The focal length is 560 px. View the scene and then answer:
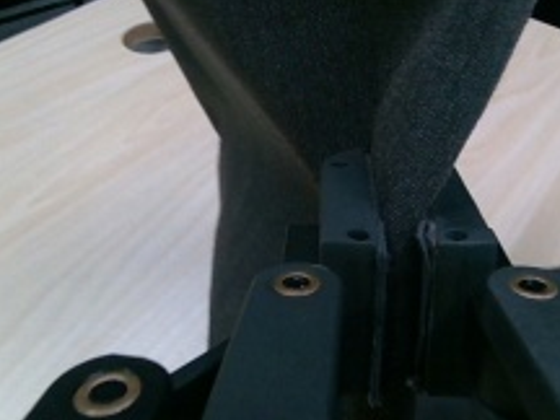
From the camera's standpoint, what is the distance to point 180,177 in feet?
1.192

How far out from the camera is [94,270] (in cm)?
31.9

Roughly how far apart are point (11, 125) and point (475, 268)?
0.389 meters

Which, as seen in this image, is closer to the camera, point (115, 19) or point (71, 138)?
point (71, 138)

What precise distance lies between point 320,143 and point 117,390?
0.076 metres

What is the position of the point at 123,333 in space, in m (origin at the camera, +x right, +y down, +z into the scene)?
(-0.077, 0.061, 0.294)

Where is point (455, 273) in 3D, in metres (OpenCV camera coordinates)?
(0.025, 0.009, 0.079)

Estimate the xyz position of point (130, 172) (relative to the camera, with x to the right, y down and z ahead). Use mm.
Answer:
(-93, -25, 368)

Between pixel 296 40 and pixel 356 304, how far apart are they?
0.057 metres

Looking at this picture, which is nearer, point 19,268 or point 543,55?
point 19,268

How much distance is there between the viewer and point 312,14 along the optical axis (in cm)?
10.7

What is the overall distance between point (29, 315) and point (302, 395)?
10.98 inches

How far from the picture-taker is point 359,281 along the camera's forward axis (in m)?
0.082

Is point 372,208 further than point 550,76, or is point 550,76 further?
point 550,76

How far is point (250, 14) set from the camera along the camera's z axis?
4.46 inches

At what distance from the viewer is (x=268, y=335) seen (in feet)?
0.213

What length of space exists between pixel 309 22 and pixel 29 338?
245mm

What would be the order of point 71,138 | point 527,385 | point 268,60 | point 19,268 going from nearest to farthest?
point 527,385 → point 268,60 → point 19,268 → point 71,138

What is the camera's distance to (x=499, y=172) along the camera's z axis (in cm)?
35.8

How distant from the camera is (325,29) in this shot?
0.108 m

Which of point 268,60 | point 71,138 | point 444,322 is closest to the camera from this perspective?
point 444,322

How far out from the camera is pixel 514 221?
33.0 cm

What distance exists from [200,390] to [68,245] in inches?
11.10
